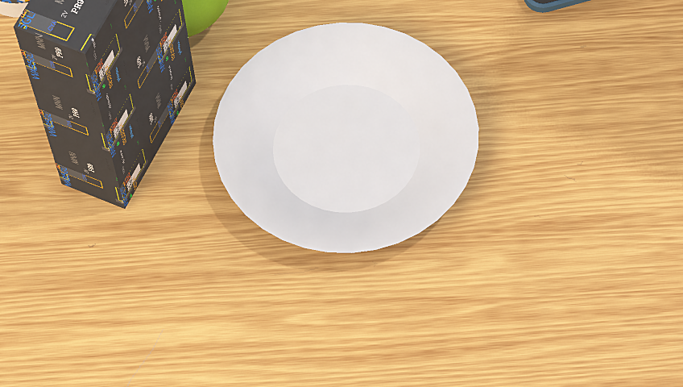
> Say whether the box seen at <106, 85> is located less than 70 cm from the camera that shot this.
No.
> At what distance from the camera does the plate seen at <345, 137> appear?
116.4 cm.
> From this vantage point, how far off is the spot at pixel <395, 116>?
117.0 cm.
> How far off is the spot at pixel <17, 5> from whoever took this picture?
120.3 cm.
